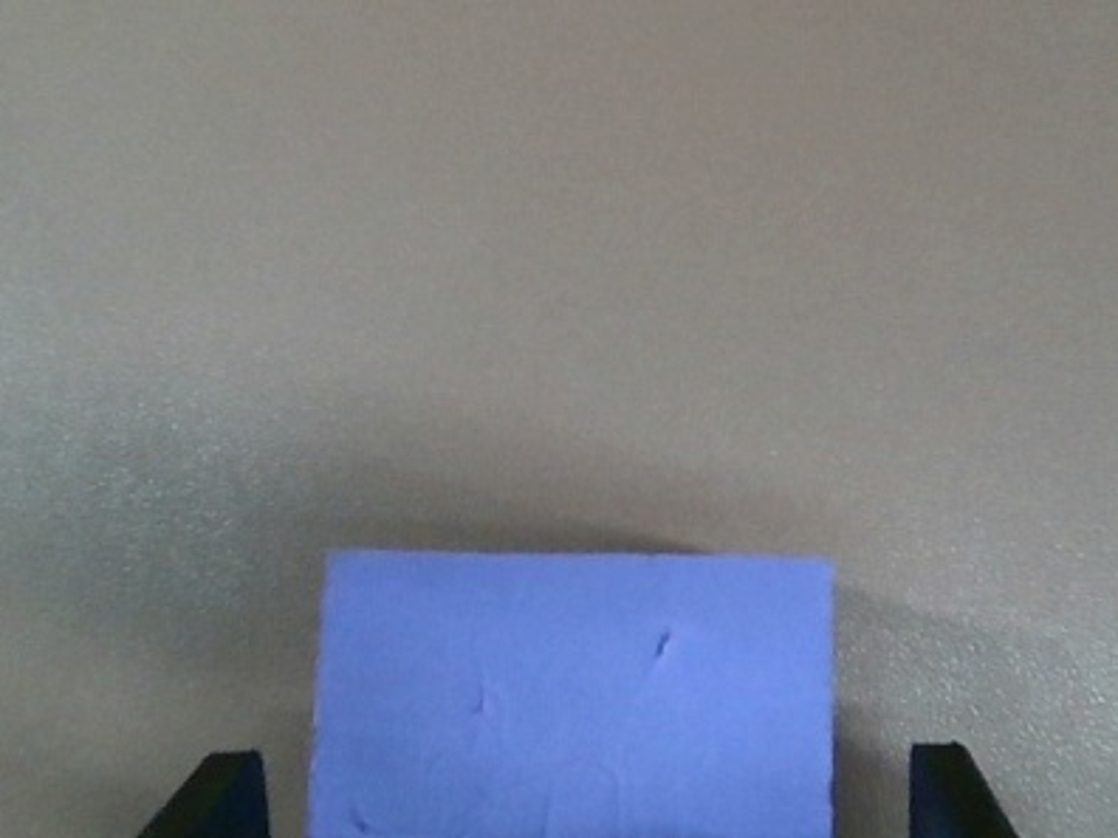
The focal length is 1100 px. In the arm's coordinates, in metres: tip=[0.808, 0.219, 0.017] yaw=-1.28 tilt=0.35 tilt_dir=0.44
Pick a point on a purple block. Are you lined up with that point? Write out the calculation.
Purple block: pixel (574, 788)
Spot straight below the gripper: (593, 763)
Gap right in the image: about 0.003 m
Gap up in the image: about 0.002 m
Image right, in the arm's axes = (cos(yaw), sin(yaw)) = (cos(-1.28), sin(-1.28)) = (0.287, -0.958)
Image up, in the arm's axes = (-sin(yaw), cos(yaw)) = (0.958, 0.287)
Move = gap right * image right + gap up * image up = 0.003 * (0.287, -0.958) + 0.002 * (0.958, 0.287) = (0.003, -0.002) m
Goal = tip + move = (0.808, 0.219) + (0.003, -0.002) = (0.811, 0.217) m
Length of the move = sqrt(0.003^2 + (-0.002)^2) = 0.004 m
Lined up (within 0.02 m)? 0.004 < 0.02, so yes
